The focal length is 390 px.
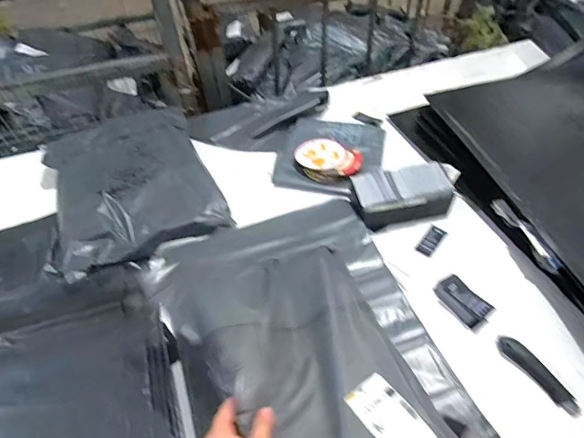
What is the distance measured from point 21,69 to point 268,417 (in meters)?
1.906

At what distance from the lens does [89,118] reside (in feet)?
5.506

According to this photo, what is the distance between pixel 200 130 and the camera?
1.089m

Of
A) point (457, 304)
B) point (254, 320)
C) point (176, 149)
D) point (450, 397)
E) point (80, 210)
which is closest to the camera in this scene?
point (254, 320)

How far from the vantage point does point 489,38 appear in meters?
1.300

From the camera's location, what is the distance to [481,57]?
127.7 centimetres

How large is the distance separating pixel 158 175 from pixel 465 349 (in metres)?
0.714

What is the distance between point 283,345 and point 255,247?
12.83 inches

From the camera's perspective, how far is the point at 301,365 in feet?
1.742

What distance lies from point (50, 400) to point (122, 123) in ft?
2.257

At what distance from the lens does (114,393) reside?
0.667m

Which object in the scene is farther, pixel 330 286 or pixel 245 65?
pixel 245 65

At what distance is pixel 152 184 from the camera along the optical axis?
2.848ft

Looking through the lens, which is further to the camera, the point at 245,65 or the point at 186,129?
the point at 245,65

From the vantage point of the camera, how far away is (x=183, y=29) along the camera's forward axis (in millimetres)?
1132

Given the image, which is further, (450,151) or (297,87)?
(297,87)

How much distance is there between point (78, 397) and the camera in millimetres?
662

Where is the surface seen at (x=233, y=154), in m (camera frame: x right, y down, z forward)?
(-0.159, -0.176, 1.061)

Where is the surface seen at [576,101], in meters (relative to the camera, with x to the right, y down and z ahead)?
(0.718, -0.297, 0.982)

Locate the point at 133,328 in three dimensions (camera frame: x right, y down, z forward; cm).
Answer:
(-29.6, 20.5, 73.4)

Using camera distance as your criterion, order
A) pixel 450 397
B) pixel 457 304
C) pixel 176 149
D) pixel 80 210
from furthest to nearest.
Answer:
pixel 176 149 > pixel 80 210 > pixel 457 304 > pixel 450 397

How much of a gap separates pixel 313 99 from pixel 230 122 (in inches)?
9.72

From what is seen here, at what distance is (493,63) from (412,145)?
0.490 meters
